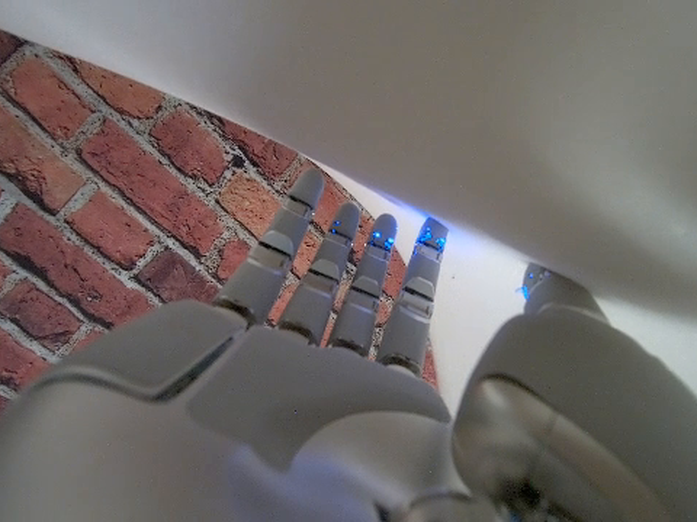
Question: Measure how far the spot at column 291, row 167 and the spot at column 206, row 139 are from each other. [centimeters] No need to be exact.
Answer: 11 cm.

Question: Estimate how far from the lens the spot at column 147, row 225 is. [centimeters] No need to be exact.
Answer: 44 cm.

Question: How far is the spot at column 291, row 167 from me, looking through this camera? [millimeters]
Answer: 446 mm.

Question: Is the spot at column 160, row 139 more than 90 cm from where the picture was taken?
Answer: No.

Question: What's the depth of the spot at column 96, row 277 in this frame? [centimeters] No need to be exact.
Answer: 44 cm.

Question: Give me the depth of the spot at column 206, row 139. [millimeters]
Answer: 434 mm.

